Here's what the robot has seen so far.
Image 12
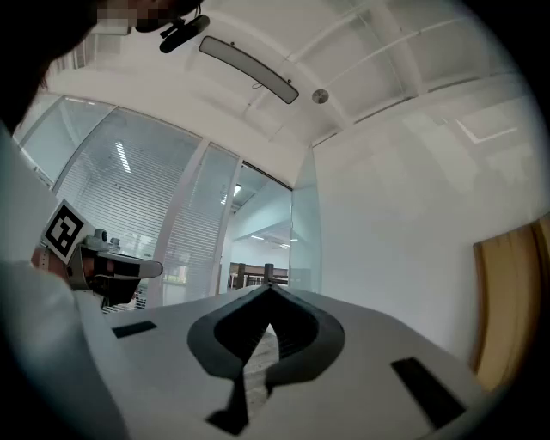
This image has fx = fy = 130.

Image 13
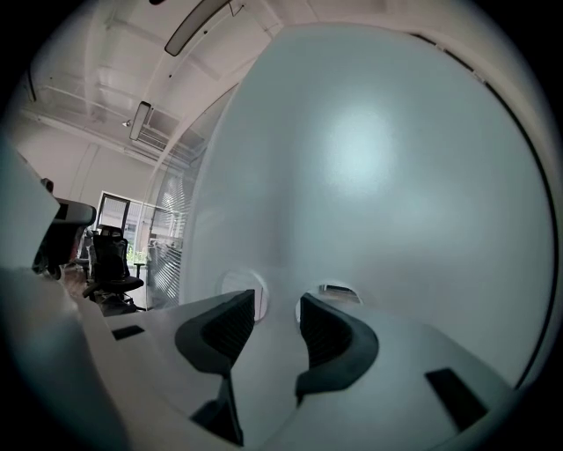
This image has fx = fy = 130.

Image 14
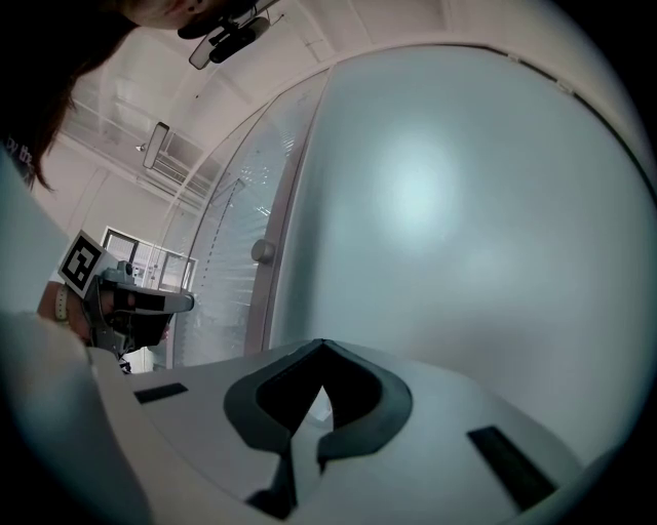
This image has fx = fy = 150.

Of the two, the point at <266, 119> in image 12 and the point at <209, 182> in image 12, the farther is the point at <266, 119> in image 12.
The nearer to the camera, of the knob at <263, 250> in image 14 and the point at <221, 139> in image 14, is the knob at <263, 250> in image 14.
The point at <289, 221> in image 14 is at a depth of 0.7 ft.
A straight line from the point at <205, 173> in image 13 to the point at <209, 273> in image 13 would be 1.6 ft long.
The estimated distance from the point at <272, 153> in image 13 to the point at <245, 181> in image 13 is 0.4 ft.
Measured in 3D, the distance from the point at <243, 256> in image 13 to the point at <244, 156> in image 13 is 1.3 ft.
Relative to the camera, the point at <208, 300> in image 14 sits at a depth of 1.0 ft.
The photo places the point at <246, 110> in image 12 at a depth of 5.2 ft.
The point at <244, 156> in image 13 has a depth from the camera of 1.6 ft.
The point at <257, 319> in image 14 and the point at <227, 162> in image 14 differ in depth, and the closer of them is the point at <257, 319> in image 14.
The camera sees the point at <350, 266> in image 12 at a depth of 4.2 ft.
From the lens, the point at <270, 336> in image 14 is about 0.6 ft away.
